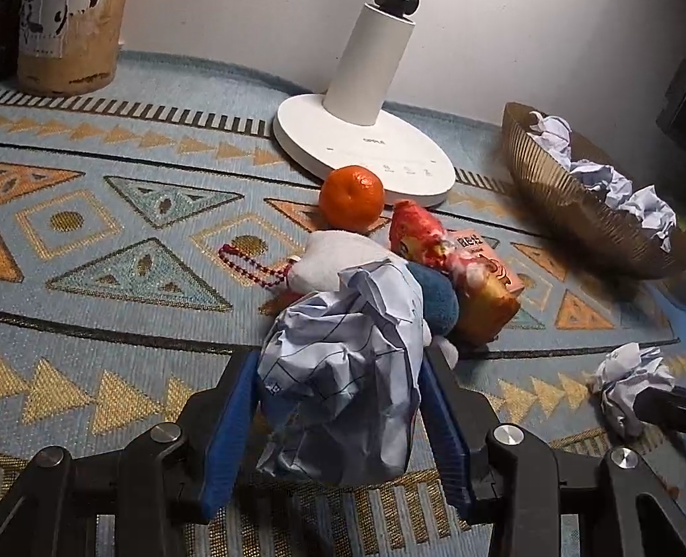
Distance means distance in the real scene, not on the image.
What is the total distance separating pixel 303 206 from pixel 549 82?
1.231 ft

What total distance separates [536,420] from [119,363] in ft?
0.662

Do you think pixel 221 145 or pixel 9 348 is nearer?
pixel 9 348

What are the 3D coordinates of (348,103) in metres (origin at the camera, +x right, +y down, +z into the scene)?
(0.005, -0.147, 0.320)

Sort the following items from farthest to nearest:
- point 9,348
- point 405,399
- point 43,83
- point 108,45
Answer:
1. point 108,45
2. point 43,83
3. point 9,348
4. point 405,399

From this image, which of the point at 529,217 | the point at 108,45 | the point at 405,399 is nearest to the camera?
the point at 405,399

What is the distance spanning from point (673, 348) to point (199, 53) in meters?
0.557

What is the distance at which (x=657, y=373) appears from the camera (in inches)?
7.38

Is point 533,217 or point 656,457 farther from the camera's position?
point 533,217

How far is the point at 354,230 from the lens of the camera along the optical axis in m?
0.240

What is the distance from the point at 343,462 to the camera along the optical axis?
0.343 feet

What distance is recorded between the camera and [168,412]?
134mm

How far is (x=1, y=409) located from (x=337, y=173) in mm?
209

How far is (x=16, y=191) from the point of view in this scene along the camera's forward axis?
0.559 ft

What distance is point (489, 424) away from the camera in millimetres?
83

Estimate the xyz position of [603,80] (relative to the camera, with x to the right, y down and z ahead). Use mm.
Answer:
(351, -256, 411)

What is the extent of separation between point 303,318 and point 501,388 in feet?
0.452

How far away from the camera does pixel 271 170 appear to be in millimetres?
269

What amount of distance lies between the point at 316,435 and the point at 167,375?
71mm

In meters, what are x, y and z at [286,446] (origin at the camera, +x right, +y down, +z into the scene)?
(-0.016, 0.049, 0.109)

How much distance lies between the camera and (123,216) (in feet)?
0.628

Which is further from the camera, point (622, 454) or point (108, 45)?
point (108, 45)

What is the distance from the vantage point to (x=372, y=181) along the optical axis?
0.231 meters
